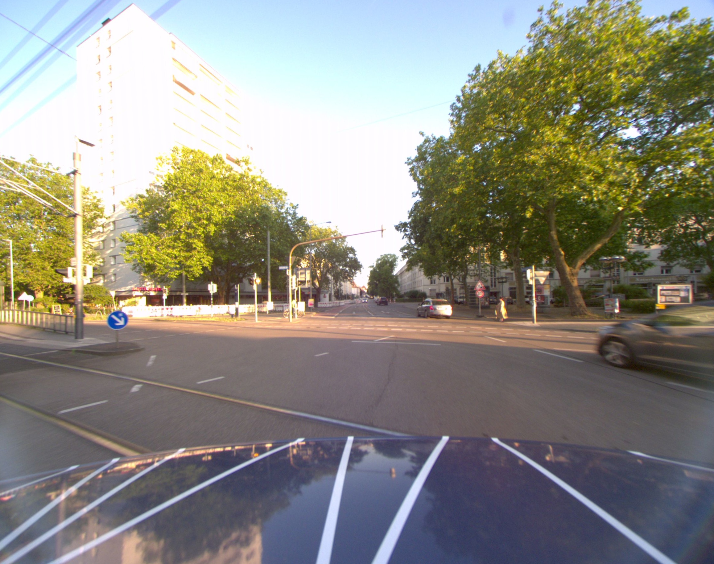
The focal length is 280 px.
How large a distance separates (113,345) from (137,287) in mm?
36101

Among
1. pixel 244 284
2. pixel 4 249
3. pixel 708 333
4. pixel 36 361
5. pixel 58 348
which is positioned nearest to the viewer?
pixel 708 333

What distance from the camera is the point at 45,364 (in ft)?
24.4

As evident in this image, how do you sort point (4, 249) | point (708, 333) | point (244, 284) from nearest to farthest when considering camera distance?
1. point (708, 333)
2. point (4, 249)
3. point (244, 284)

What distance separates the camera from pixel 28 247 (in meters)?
35.1

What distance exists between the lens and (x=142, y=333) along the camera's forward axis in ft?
47.9

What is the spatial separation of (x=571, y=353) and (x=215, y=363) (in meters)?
9.94

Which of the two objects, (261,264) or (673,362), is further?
(261,264)

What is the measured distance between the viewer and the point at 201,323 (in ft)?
69.6

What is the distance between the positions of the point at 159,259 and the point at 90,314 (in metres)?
16.3

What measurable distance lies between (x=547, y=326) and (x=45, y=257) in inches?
2551

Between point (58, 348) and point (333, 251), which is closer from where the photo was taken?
point (58, 348)

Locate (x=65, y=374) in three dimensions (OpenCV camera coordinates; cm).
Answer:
(-688, 219, 637)

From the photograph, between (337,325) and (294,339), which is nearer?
(294,339)

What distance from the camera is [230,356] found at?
26.3ft

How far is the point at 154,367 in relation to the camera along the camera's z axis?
22.6ft

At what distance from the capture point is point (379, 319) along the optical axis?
22145mm

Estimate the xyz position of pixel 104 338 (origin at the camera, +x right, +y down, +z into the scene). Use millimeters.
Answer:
(-12003, 2665, 12954)

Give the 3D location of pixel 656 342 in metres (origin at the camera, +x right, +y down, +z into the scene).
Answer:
(5.39, 1.09, 5.12)

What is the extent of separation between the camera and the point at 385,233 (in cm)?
1749

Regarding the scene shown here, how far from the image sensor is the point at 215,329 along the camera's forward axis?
16.2m

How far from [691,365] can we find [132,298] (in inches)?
1886

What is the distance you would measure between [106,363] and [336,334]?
791 centimetres
